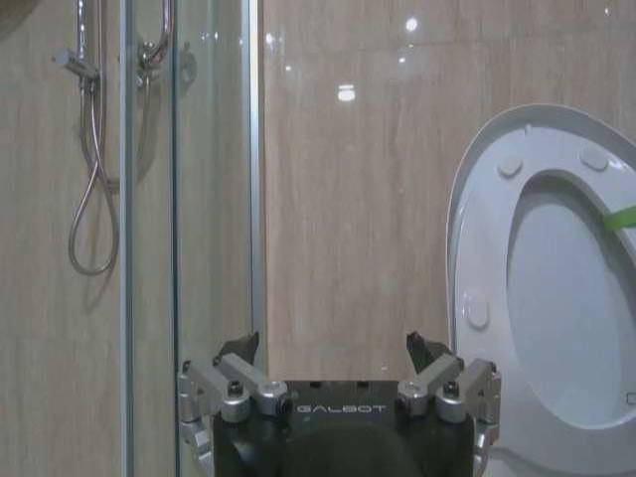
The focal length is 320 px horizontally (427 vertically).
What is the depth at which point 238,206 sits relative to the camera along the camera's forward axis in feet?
2.720

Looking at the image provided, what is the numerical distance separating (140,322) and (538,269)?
2.122 feet

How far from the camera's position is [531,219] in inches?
22.36

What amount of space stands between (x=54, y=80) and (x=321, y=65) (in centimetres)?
82.7

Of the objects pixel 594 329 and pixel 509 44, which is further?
pixel 509 44

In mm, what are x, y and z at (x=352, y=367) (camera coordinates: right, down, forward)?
(85, 238, 819)

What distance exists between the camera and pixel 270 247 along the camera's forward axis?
87.5 cm

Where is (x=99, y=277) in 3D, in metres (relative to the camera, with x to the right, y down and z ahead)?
(-0.636, 0.076, 0.930)

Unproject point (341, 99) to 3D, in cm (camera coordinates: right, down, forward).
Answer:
(6.2, -29.6, 88.5)

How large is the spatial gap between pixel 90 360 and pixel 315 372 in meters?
0.654

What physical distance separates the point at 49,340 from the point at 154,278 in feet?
2.482

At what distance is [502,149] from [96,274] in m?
1.059

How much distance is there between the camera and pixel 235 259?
81.2cm

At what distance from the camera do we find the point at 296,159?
88.8 centimetres

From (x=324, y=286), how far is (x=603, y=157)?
0.596m

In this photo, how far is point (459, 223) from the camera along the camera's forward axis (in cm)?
55.2

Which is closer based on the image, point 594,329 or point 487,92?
point 594,329

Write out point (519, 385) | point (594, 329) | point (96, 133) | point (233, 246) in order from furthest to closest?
point (96, 133) → point (233, 246) → point (594, 329) → point (519, 385)

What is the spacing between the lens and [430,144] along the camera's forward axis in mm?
841

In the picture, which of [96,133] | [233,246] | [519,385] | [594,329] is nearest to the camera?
[519,385]

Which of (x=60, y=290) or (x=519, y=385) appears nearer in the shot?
(x=519, y=385)

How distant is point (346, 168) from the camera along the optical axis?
34.16 inches

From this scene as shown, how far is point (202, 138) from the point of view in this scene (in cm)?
61.9
